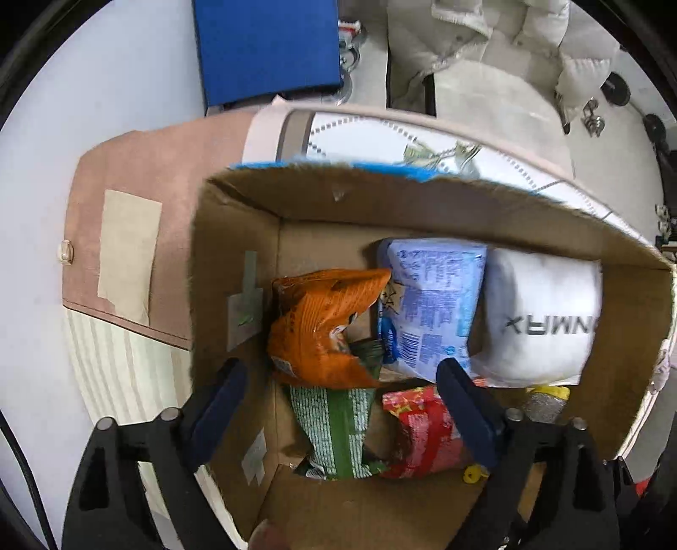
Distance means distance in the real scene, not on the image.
Going straight from point 405,339 to point 452,180 covers 10.9 cm.
Relative to the camera, point 395,119 is deeper than point 317,183 by 8.3 cm.
From the look of it, point 452,180 is 7.6 cm from the camera.
